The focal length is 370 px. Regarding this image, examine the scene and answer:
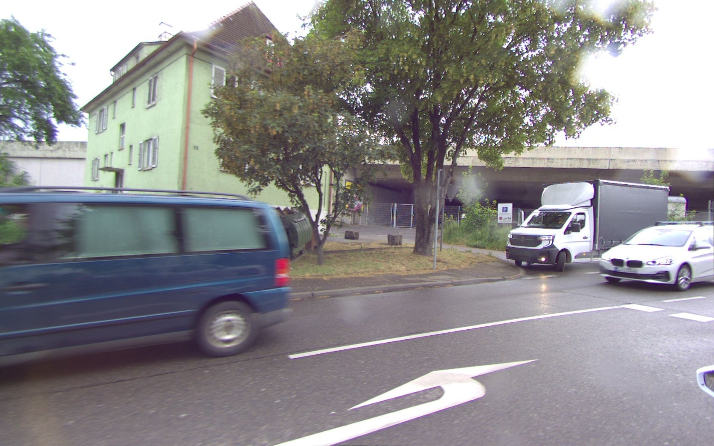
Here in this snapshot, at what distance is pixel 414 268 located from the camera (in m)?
11.2

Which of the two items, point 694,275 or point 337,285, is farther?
point 694,275

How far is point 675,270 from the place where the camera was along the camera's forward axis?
29.9 feet

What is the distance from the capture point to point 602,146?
99.8ft

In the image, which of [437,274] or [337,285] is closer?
[337,285]

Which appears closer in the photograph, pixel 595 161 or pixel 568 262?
pixel 568 262

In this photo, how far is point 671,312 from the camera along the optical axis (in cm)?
629

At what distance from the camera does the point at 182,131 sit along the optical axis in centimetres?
1475

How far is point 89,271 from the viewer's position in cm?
364

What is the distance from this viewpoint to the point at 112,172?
813 inches

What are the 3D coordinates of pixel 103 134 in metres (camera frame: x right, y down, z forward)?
(-15.33, -5.24, 21.95)

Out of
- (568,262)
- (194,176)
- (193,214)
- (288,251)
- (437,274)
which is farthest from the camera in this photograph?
(194,176)

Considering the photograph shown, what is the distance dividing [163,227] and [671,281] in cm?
1162

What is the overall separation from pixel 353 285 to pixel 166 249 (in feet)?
16.7

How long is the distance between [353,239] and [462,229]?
34.0 ft

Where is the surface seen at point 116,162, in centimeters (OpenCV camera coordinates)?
(-1330, -332, 2004)

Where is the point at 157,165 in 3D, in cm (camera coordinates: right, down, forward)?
(-881, -254, 1597)

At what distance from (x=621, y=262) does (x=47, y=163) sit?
52299 mm

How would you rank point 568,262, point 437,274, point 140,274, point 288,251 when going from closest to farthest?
point 140,274 → point 288,251 → point 437,274 → point 568,262

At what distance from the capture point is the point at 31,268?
11.2ft

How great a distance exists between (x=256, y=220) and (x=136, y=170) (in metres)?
16.5

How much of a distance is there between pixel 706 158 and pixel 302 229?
3755 centimetres

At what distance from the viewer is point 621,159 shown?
98.9 ft
